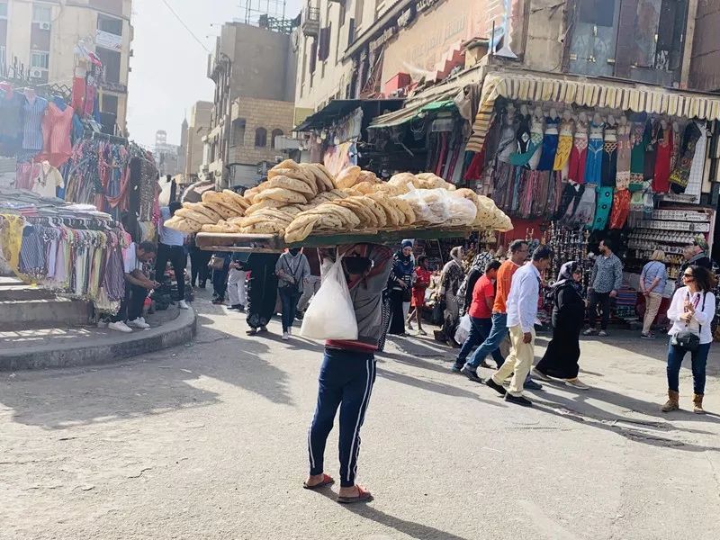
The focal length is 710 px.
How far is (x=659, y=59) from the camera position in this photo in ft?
46.3

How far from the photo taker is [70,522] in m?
3.97

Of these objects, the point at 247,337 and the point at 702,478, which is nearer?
the point at 702,478

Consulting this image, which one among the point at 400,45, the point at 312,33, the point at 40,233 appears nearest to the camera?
the point at 40,233

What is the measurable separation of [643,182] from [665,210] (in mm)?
875

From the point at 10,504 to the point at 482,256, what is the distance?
8.79 m

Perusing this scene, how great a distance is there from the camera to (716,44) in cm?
1379

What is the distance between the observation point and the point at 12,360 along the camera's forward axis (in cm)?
762

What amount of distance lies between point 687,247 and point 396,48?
10105 millimetres

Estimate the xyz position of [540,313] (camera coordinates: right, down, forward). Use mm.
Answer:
(3310, 801, 13008)

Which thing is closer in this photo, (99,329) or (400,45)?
(99,329)

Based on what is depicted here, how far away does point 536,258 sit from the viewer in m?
8.17

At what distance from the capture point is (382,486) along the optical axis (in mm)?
4934

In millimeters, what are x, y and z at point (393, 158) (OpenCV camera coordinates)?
(737, -2428, 15492)

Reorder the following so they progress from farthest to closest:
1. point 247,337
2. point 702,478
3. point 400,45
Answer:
point 400,45 → point 247,337 → point 702,478

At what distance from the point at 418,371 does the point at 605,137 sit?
619 cm

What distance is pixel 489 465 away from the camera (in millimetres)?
5562

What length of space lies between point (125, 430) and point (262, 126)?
115ft

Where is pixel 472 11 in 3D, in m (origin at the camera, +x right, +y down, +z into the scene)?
(2.32, -5.35, 14.66)

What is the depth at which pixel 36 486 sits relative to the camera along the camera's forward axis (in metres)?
4.47

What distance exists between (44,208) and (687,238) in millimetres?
10951

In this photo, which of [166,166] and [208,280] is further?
[166,166]

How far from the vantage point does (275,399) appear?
23.5 ft
